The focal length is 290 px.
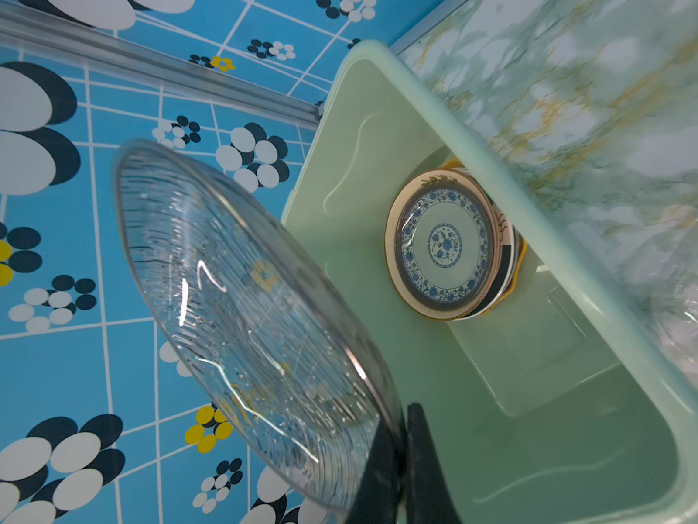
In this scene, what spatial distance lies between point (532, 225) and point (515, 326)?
236 millimetres

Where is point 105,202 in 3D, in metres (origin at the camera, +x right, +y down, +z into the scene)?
(-0.362, -0.085, 0.498)

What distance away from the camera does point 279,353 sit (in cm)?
13.6

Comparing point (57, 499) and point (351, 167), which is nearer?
point (351, 167)

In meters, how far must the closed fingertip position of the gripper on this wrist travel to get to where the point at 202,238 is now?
0.099

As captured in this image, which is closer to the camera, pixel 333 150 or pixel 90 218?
pixel 333 150

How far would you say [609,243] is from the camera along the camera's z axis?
0.258 meters

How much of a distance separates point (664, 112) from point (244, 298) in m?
0.364

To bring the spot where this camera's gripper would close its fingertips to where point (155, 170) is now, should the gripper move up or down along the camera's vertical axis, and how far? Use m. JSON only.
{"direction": "up", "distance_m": 0.081}

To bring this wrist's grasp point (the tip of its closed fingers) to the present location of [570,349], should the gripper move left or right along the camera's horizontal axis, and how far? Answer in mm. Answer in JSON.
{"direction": "right", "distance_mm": 225}

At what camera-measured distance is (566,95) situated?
280mm

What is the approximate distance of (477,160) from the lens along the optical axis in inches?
6.52

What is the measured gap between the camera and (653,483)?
122mm

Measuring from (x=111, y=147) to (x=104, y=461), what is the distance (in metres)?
0.434

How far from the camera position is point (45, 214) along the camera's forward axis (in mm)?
461

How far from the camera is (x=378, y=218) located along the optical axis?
17.92 inches

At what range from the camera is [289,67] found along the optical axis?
54.9 cm

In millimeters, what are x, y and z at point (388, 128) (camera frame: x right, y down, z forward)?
(47, -142, 327)

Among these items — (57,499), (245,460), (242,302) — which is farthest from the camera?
(245,460)

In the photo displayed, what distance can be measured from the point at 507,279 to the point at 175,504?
2.027 feet

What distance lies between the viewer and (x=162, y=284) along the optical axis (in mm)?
165

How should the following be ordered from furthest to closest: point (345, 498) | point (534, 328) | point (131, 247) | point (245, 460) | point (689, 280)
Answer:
point (245, 460) → point (534, 328) → point (689, 280) → point (131, 247) → point (345, 498)

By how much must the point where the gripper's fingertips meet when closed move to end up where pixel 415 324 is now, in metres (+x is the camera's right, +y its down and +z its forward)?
(0.082, 0.031, 0.303)

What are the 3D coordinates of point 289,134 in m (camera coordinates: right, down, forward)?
(-0.129, -0.274, 0.691)

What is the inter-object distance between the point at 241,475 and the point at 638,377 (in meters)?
0.664

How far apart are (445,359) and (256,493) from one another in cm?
48.2
